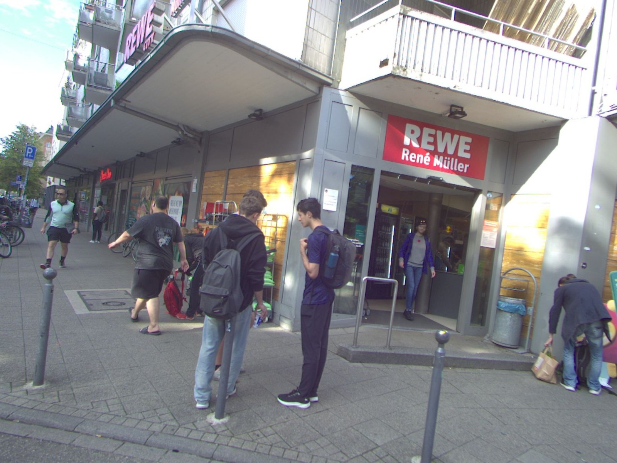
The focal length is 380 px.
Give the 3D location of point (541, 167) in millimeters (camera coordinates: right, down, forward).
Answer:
(3616, -955, 5940)

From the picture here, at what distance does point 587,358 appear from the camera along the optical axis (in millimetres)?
4694

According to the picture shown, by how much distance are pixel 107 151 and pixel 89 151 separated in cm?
170

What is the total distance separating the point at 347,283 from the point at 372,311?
12.7 ft

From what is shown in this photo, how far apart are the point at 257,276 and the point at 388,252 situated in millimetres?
6612

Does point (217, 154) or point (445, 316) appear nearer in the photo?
point (445, 316)

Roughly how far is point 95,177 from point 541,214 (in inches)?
875

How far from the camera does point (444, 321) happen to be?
7.13 m

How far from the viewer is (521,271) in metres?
5.98

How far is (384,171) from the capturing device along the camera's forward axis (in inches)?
231

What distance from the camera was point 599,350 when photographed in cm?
449

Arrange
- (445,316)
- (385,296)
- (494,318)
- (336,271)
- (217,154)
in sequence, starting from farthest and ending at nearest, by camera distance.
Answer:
(385,296)
(217,154)
(445,316)
(494,318)
(336,271)

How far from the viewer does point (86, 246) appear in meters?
14.2

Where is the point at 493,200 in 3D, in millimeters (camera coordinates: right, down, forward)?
(3274, -535, 6774)

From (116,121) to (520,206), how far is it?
910 cm

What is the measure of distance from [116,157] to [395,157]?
1306 cm

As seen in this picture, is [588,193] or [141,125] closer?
[588,193]

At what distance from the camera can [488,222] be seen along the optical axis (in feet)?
20.4

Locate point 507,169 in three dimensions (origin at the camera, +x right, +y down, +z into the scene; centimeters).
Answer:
(326, -97, 626)

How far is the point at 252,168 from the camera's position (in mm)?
7013

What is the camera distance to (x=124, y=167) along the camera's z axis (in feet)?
51.5

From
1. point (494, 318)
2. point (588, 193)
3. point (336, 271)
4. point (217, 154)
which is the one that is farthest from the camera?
point (217, 154)

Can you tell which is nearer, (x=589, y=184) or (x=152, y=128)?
(x=589, y=184)
